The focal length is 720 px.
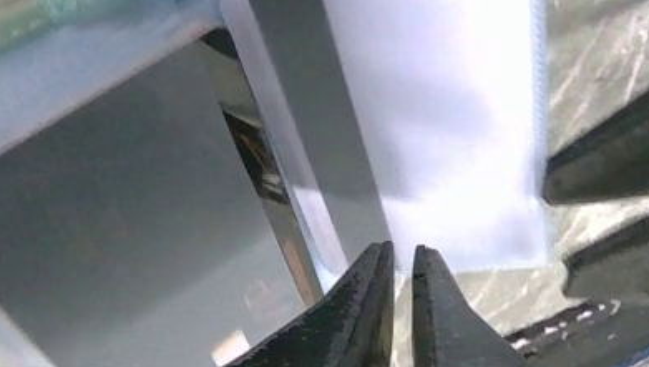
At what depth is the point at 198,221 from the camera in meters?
0.16

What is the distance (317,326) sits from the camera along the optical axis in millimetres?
98

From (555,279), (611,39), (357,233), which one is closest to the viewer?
(357,233)

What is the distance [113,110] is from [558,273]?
19.0cm

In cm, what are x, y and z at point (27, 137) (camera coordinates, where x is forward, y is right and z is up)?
(13.3, -5.1, 0.8)

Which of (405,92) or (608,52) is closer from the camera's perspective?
(405,92)

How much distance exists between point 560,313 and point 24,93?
0.745 feet

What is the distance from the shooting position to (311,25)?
0.14 metres

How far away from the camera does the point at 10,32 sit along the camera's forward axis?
0.12 meters

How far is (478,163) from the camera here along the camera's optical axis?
16.1cm

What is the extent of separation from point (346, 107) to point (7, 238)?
69 mm

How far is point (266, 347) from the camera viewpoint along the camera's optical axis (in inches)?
3.66

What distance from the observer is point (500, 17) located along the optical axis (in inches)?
5.41

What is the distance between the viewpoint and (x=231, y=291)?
0.574 ft

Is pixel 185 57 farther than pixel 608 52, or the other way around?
pixel 608 52

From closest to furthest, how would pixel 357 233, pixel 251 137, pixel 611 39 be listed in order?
1. pixel 251 137
2. pixel 357 233
3. pixel 611 39

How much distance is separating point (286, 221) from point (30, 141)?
2.29 inches

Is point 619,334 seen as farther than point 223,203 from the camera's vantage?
Yes

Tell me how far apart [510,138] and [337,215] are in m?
0.04

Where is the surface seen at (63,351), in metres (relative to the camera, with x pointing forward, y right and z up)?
(0.161, -0.054, -0.035)

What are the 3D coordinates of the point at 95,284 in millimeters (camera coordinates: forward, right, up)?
(156, -46, -21)

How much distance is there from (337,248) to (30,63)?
3.13 inches

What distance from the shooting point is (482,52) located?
0.467 feet
